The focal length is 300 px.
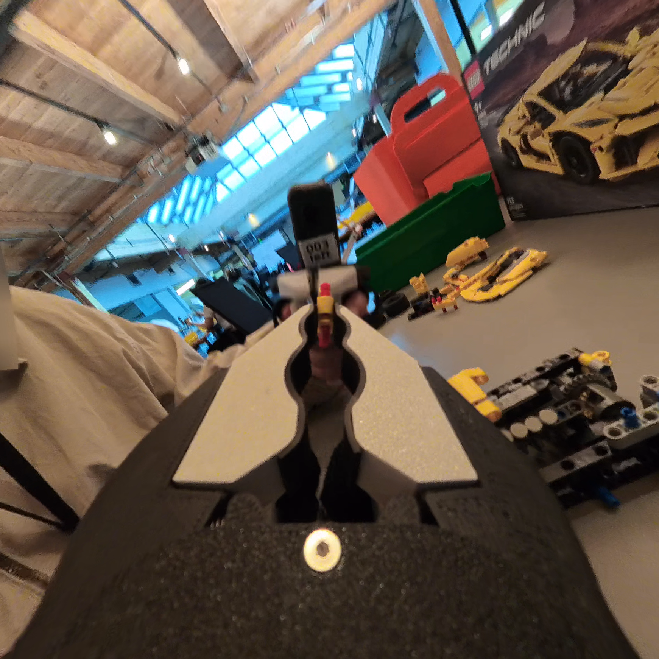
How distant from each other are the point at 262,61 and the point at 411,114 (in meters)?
2.641

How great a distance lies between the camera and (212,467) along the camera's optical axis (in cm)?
6.5

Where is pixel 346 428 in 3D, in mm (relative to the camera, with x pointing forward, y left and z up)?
(74, -4, -25)

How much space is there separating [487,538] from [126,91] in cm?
468.2

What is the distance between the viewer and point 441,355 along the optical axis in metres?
0.336

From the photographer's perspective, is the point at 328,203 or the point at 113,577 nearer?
the point at 113,577

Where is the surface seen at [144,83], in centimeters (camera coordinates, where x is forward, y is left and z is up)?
(368.9, 219.0, 289.1)

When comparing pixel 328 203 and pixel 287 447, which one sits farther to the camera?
pixel 328 203

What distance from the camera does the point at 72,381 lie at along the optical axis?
349 mm

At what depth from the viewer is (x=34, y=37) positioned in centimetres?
231.6

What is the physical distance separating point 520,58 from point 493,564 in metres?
0.552

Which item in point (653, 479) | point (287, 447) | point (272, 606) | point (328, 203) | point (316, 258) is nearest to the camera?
point (272, 606)

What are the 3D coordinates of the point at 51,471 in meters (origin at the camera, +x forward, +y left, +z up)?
(0.286, 0.267, -0.137)

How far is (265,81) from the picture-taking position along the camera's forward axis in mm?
4474

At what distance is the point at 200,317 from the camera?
4.093m

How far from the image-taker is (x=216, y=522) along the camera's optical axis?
57mm

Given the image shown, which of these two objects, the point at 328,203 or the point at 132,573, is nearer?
the point at 132,573

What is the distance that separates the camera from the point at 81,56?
278.0 cm

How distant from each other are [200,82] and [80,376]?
17.501 feet

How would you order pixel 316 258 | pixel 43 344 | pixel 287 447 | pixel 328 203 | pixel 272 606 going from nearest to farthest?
1. pixel 272 606
2. pixel 287 447
3. pixel 328 203
4. pixel 316 258
5. pixel 43 344

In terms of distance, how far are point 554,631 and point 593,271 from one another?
1.207ft

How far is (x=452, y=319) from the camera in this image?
0.391 meters

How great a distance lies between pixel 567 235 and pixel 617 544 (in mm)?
396
